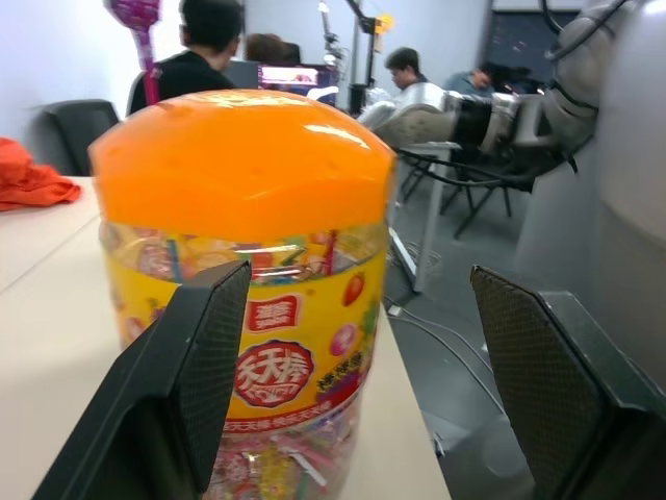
camera depth of pixel 196,291 = 7.5 centimeters
distance from pixel 372,186 to pixel 37,186 = 68.9 centimeters
sensor-to-pixel 365,139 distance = 15.5 centimeters
estimated 3D distance, pixel 373,263 to pixel 196,291 = 8.9 centimeters
deeper of pixel 37,186 and pixel 373,263 = pixel 37,186
pixel 372,186 depth from viewpoint = 14.2 centimeters
